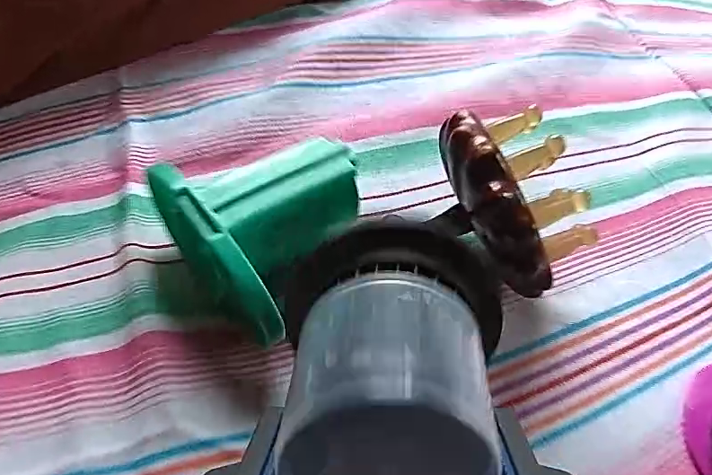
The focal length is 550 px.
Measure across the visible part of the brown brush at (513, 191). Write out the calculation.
Actual span ≈ 5.6 cm
Endpoints: (445, 122), (573, 253)
Span in pixels = √((573 − 445)² + (253 − 122)²) = 183 px
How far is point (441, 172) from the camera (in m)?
0.221
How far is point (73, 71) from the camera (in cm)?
22.8
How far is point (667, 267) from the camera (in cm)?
20.7
